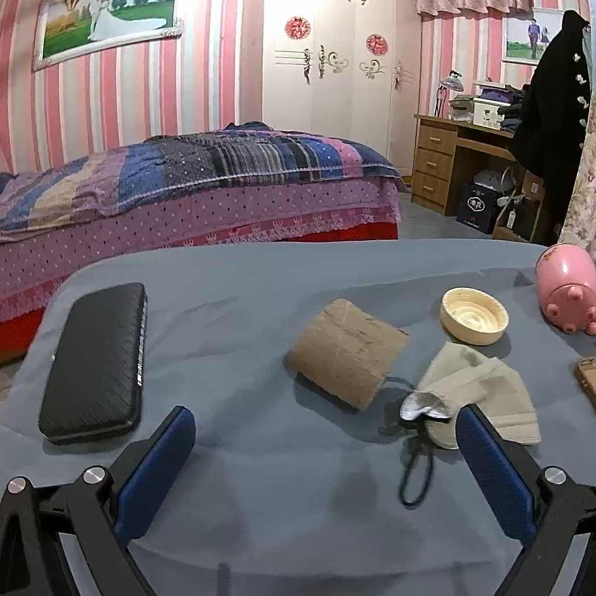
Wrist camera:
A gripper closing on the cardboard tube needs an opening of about 5 cm.
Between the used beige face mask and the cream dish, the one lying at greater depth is the cream dish.
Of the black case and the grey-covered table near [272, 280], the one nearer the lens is the black case.
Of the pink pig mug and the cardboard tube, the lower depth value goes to the cardboard tube.
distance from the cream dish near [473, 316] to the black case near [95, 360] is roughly 30 cm
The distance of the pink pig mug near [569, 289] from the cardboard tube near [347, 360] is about 23 cm.
